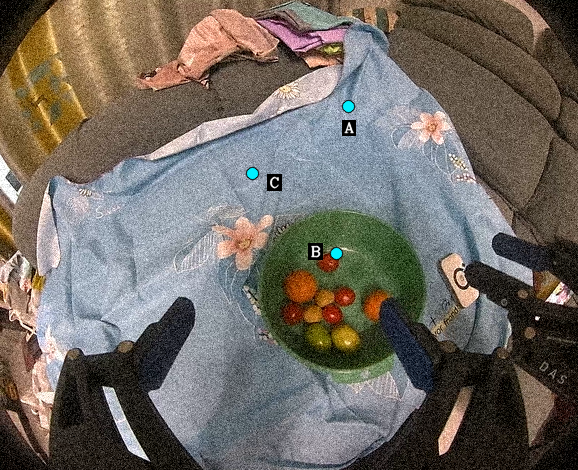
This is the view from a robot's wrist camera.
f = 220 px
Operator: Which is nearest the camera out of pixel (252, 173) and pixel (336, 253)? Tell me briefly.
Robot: Pixel (336, 253) is in front.
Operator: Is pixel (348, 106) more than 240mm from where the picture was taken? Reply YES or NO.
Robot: YES.
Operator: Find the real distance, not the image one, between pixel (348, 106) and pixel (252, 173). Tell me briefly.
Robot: About 345mm, straight-line.
